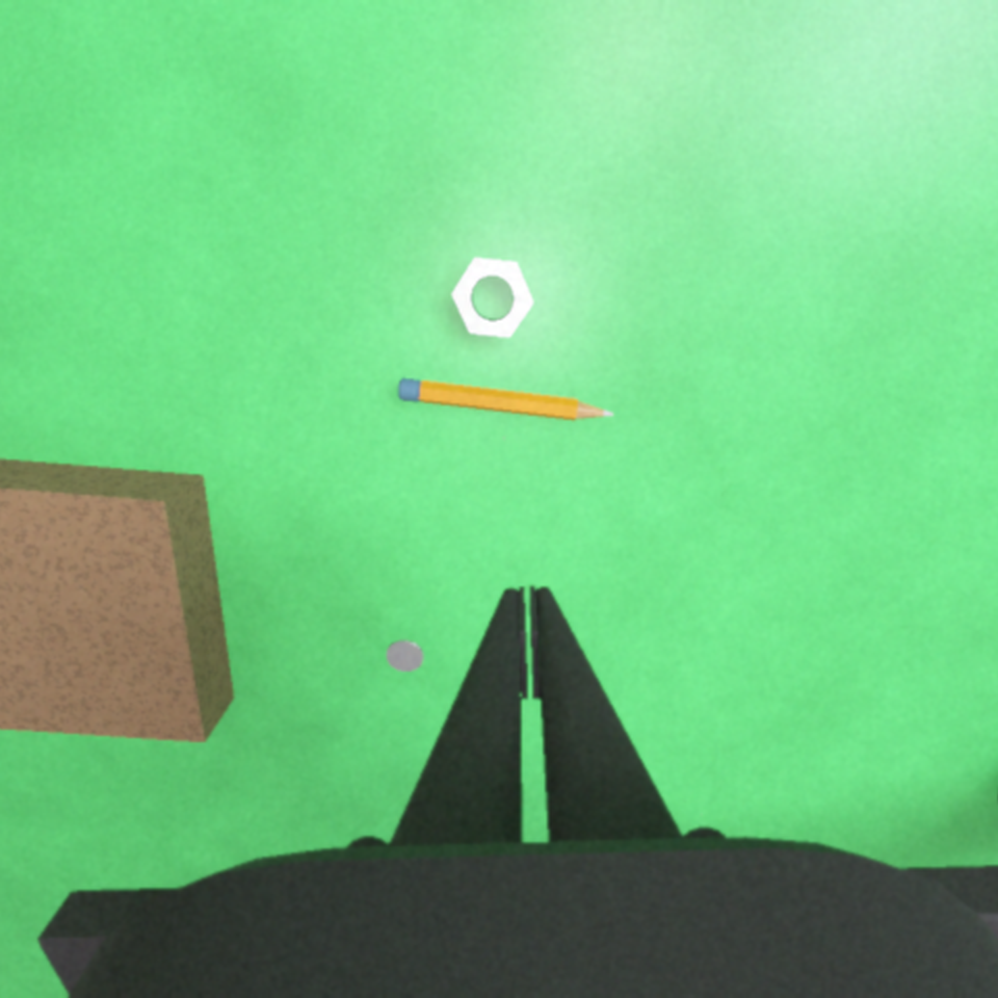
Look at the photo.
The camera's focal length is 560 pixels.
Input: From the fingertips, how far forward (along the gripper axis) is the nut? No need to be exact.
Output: 0.11m
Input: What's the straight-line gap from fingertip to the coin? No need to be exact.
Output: 0.17m
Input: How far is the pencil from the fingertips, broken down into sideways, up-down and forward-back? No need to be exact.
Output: 0.01m to the left / 0.03m up / 0.11m forward
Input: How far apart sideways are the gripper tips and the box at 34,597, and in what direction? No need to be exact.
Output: 0.21m to the left
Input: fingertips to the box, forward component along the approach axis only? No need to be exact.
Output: 0.09m
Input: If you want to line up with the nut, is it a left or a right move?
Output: left
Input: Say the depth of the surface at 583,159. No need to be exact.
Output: 0.20m
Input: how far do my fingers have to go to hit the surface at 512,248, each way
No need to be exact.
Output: 0.00m to the left / 0.08m up / 0.12m forward
